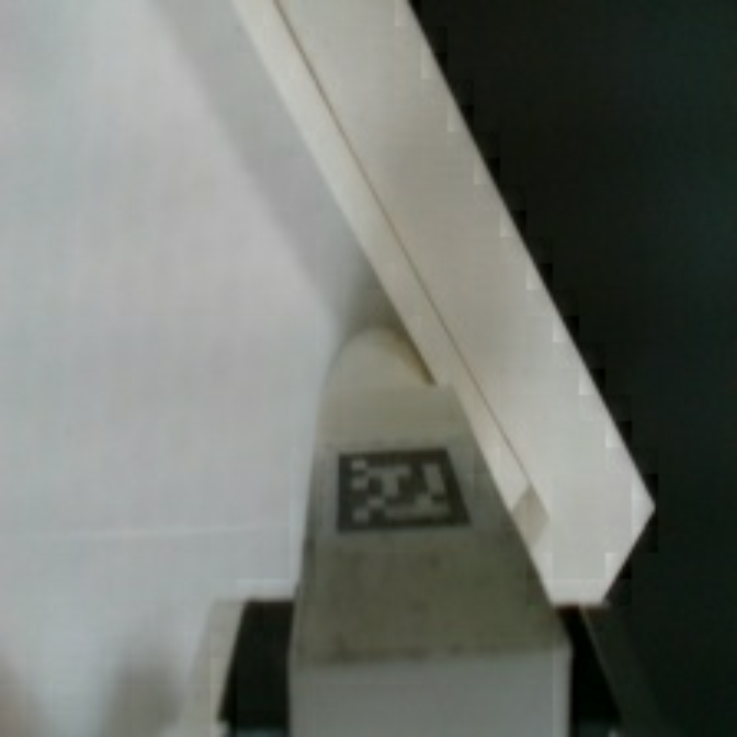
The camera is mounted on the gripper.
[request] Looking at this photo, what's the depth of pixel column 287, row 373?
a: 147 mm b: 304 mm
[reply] a: 147 mm
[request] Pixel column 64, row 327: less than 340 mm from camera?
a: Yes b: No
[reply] a: Yes
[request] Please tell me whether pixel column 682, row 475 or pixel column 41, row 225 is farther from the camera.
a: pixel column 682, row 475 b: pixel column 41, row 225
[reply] a: pixel column 682, row 475
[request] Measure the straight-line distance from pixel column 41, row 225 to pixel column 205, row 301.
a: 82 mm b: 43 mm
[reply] b: 43 mm
